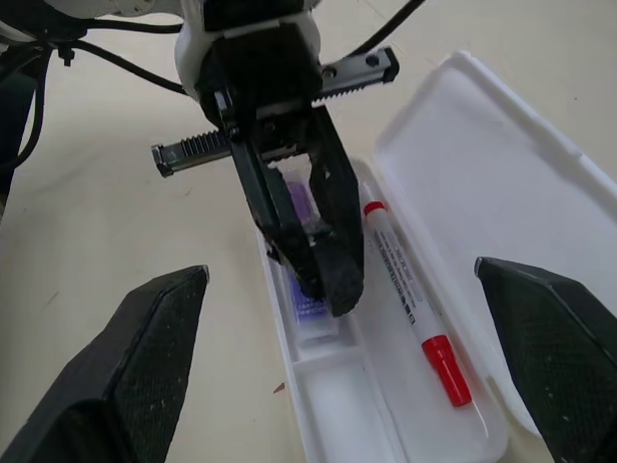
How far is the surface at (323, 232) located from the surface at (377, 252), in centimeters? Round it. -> 9cm.
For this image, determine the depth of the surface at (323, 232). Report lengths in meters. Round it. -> 0.16m.
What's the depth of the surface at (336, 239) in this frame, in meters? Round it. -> 0.15m.
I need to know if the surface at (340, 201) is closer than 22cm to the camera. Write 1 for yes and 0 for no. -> 1
